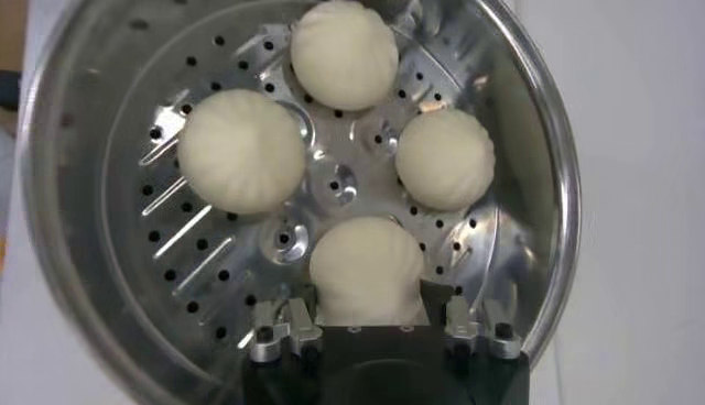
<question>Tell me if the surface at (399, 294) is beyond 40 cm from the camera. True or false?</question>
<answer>False</answer>
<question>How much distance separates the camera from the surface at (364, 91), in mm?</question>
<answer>Approximately 240 mm</answer>
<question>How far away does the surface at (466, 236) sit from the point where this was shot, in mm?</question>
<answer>Approximately 279 mm</answer>
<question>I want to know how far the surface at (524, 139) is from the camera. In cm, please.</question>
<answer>Approximately 25.2 cm</answer>
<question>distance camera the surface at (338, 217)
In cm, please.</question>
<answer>Approximately 25.1 cm</answer>
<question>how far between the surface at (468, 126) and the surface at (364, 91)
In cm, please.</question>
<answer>Approximately 7.5 cm</answer>
